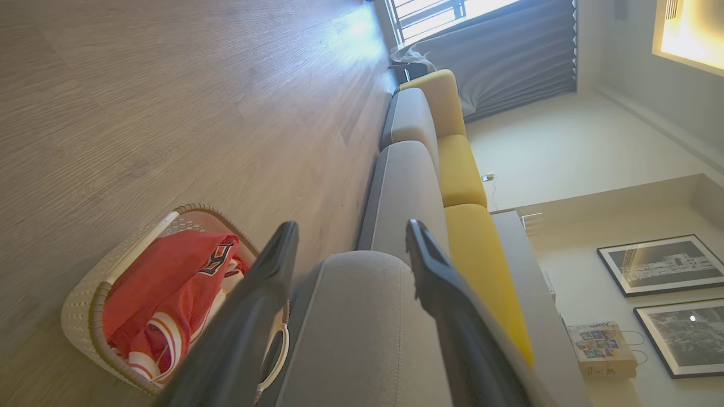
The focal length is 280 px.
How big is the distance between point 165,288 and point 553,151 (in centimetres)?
330.5

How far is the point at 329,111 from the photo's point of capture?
1.304 m

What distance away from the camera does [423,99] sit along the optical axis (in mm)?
2634

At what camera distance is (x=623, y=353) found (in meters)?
1.304

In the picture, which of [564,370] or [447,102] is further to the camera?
[447,102]

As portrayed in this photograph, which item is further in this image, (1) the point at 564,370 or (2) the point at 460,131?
(2) the point at 460,131

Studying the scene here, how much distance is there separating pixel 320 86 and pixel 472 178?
4.908 ft

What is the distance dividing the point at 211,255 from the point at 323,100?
40.71 inches

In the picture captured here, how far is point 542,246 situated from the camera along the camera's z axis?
7.190ft

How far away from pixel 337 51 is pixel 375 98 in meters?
0.684

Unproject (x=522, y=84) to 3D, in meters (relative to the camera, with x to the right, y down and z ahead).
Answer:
(2.197, -1.501, 3.640)

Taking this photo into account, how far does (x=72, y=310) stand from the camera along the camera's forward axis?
0.987ft

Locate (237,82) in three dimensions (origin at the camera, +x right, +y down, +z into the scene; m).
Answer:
(-0.331, -0.309, 0.746)

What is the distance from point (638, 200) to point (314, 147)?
8.578ft

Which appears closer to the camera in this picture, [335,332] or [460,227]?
[335,332]

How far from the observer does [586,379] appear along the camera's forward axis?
1387 mm

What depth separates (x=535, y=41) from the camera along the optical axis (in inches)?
134.70

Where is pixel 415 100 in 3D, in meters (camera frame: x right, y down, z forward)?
(0.503, -0.856, 2.475)

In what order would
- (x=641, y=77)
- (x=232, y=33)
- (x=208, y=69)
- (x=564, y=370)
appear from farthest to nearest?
(x=641, y=77) > (x=564, y=370) > (x=232, y=33) > (x=208, y=69)

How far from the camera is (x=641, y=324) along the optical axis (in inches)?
59.87

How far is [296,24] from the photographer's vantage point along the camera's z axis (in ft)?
3.850

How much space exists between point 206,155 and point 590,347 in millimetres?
1930

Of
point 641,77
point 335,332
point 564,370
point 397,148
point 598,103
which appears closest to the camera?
point 335,332
